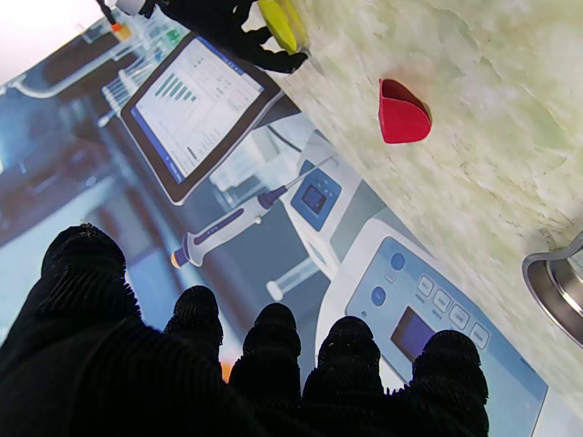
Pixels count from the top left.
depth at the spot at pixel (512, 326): 48.4 cm.
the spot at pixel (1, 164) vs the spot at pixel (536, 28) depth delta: 70.6 cm.
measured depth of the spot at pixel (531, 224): 28.7 cm.
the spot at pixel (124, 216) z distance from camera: 77.7 cm.
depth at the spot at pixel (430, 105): 29.1 cm.
